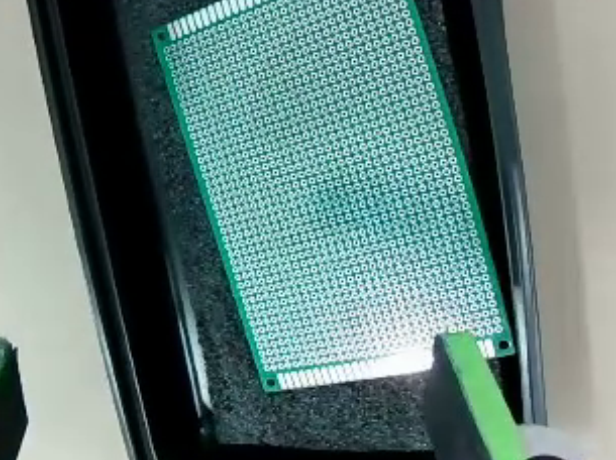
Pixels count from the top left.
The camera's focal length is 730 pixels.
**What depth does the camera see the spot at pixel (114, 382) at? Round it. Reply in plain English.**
The distance from the camera to the spot at pixel (114, 382) is 23 cm.

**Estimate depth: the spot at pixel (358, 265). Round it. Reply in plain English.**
The estimated depth of the spot at pixel (358, 265) from the camera is 21 cm.

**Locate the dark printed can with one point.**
I can't see the dark printed can here.

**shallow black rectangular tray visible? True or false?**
True

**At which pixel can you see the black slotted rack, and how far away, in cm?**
There isn't a black slotted rack in this view.

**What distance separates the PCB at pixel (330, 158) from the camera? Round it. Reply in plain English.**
Along the camera's viewing axis, the PCB at pixel (330, 158) is 20 cm out.

